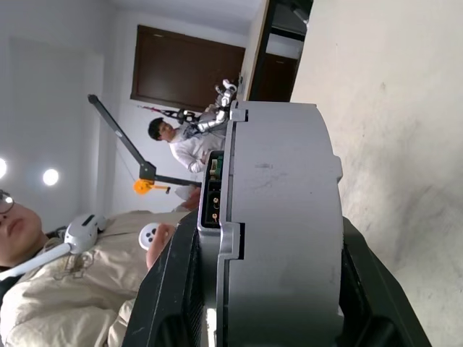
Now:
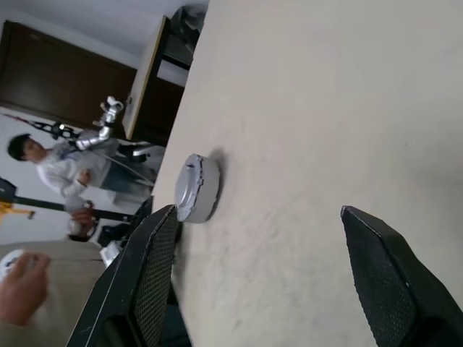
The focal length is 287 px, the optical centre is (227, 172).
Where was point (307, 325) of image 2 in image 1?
out of view
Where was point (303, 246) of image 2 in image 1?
out of view
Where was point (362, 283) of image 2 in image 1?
on the gripper
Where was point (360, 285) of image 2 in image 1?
on the gripper
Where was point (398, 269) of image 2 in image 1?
on the gripper
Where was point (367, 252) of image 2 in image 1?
on the gripper
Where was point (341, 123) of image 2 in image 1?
out of view
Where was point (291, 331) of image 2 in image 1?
out of view
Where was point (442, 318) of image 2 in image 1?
on the gripper
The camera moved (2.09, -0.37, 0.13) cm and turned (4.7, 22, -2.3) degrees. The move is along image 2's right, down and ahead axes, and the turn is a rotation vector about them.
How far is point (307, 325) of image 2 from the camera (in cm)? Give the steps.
Match in image 1: out of view, so can't triangulate
Estimated depth ≈ 17.5 cm
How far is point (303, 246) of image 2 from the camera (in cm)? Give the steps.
Match in image 1: out of view, so can't triangulate
Estimated depth ≈ 19.5 cm
